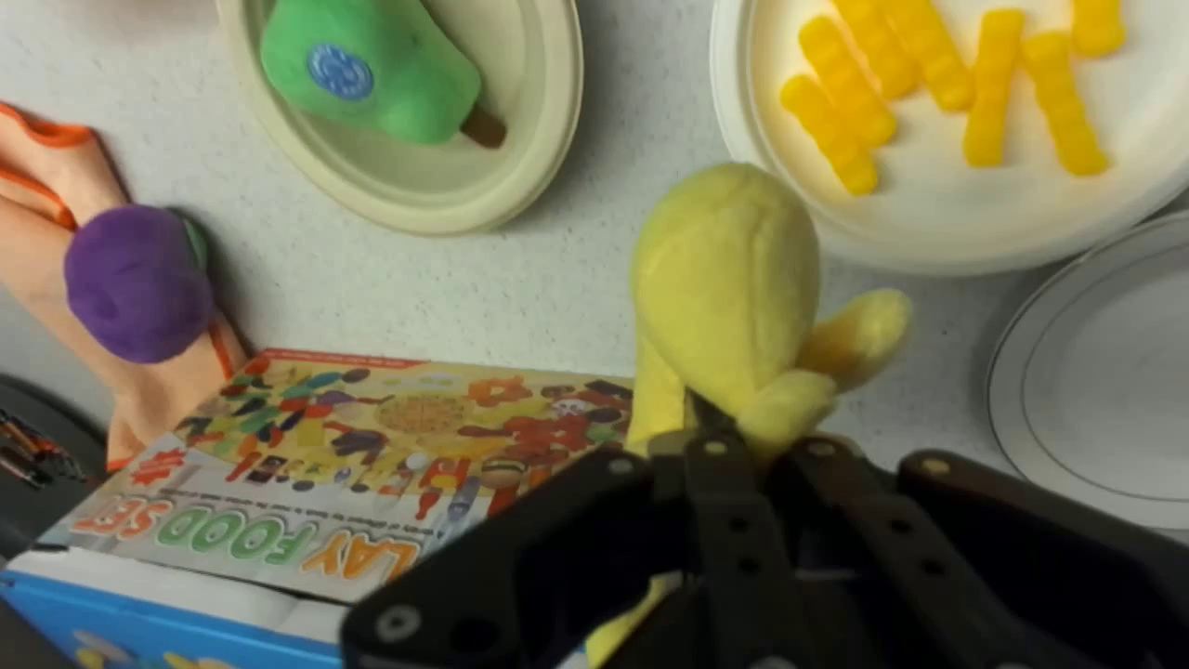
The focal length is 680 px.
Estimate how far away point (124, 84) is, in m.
0.36
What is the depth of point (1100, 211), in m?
0.25
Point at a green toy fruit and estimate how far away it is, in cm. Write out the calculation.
Position in the image: (365, 66)
Opposite edges: (262, 63), (479, 75)
Size in the image = √((479 − 262)² + (75 − 63)²) = 217 px
Physical size ≈ 8.3 cm
Depth = focal length × physical size ÷ size in the image = 680 × 8.3 ÷ 217 = 26.0 cm
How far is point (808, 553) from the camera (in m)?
0.12
